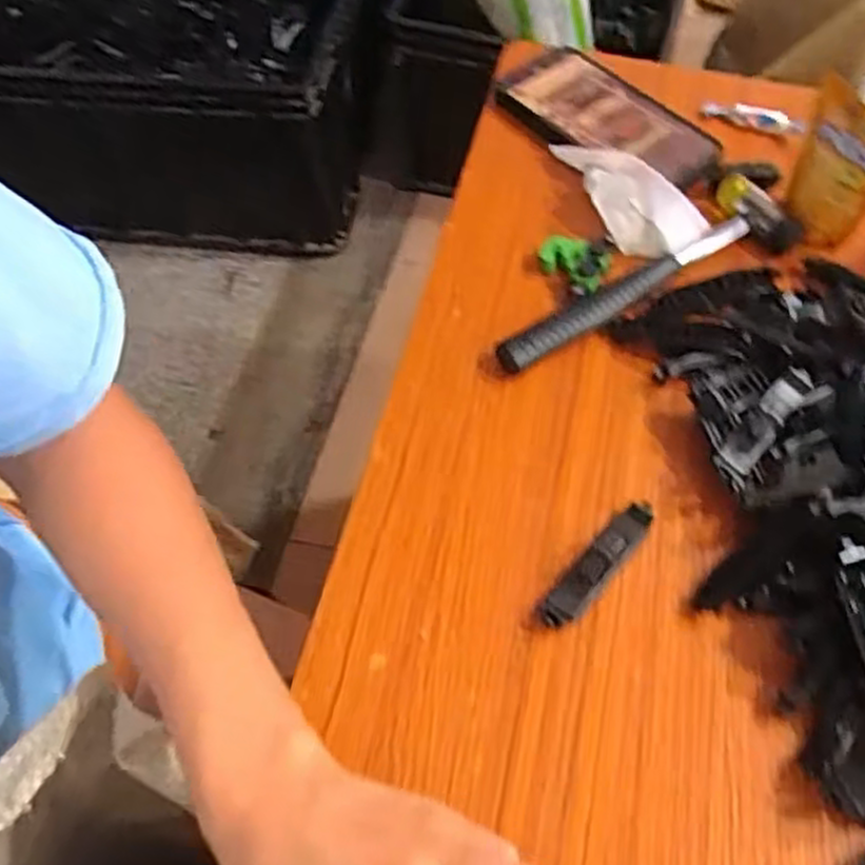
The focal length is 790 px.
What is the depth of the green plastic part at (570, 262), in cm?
48.3
